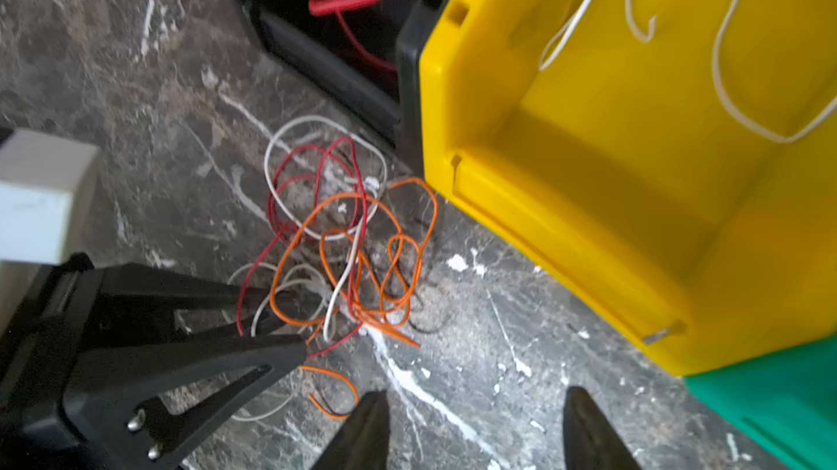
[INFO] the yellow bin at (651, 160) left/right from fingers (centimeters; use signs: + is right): +7.4
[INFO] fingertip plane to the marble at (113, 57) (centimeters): 23.1
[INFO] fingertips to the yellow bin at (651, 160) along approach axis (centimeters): 9.2
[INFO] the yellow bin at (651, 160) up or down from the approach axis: up
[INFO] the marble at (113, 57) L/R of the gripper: left
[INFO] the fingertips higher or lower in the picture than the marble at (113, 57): lower
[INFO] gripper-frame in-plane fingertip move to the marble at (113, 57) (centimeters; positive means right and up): -26.7, +4.1
